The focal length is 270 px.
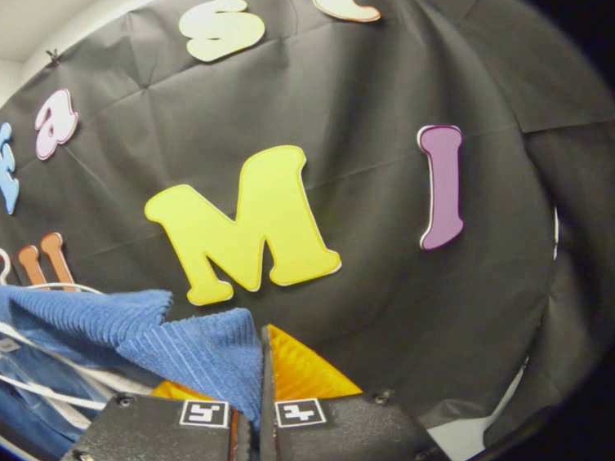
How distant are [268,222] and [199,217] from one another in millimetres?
137

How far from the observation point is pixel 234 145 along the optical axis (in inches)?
18.67

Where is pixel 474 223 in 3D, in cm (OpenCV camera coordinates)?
(41.5, -1.6, 54.4)

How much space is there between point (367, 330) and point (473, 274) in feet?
1.047

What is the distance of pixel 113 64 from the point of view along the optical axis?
40.9cm

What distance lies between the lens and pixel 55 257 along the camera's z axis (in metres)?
0.481

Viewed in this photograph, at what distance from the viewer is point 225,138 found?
0.470 meters

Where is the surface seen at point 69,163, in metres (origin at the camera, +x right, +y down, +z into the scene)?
(-0.597, -0.202, 0.443)

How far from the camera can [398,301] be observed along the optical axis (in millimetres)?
570

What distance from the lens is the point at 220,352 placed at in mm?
104

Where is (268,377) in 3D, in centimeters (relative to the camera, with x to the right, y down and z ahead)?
(-1.3, 6.8, 9.1)

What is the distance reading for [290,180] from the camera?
482 millimetres

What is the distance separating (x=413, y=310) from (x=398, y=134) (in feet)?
1.491

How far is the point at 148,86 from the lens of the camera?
43.4 centimetres

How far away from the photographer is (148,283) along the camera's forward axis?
51.7 centimetres

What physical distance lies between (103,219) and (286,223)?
43.7 centimetres

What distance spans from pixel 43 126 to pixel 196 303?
75.8 cm

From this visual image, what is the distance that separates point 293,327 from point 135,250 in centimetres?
41.5
